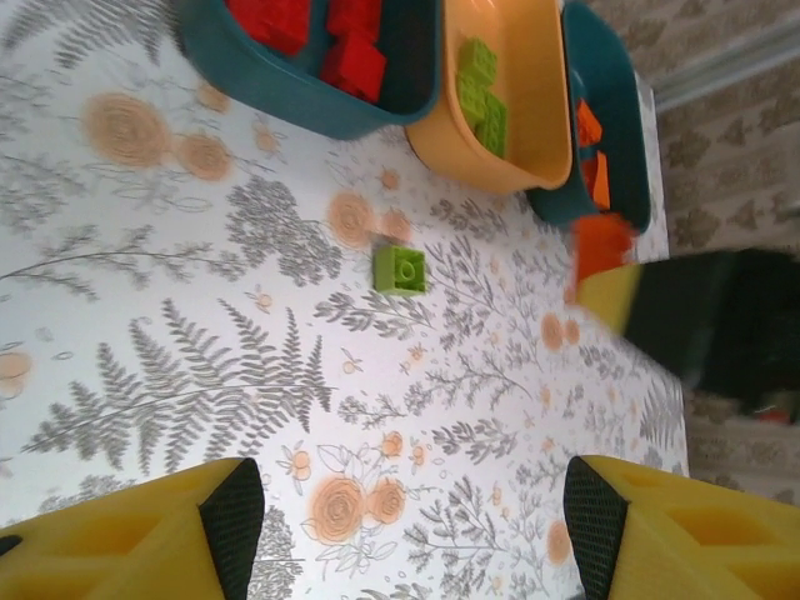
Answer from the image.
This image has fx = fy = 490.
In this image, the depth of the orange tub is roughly 19 inches.
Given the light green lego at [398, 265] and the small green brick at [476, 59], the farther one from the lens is the small green brick.
